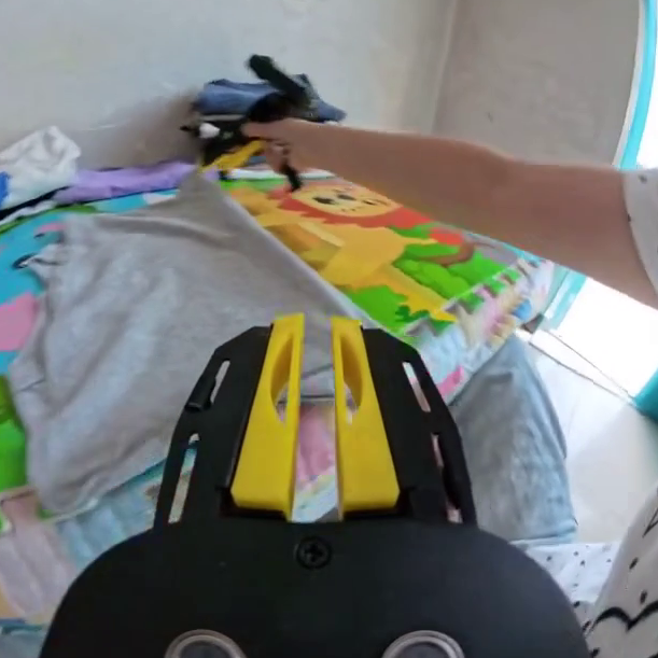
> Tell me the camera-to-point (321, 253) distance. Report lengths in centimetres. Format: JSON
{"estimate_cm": 47.5}
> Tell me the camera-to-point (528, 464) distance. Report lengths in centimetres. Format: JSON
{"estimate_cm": 39.1}
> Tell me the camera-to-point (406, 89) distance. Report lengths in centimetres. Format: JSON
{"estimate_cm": 138.5}
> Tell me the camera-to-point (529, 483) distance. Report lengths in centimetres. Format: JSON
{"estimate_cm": 37.4}
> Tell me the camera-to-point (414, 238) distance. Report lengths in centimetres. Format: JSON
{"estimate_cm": 57.4}
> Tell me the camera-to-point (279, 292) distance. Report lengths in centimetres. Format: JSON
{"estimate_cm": 33.7}
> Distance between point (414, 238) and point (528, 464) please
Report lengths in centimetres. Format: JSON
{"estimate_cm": 45.8}
